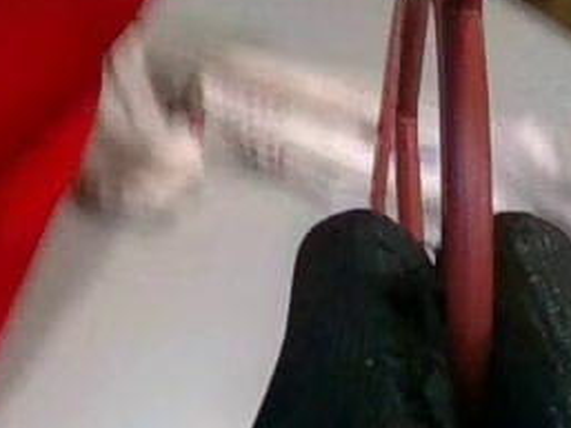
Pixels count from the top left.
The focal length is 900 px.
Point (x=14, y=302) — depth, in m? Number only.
0.332
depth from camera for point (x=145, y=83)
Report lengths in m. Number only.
0.463
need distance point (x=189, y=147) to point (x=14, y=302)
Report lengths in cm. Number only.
15.2
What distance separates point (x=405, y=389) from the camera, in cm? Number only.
6.4
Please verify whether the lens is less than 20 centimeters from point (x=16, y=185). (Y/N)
N
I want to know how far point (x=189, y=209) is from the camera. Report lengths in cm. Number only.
45.4
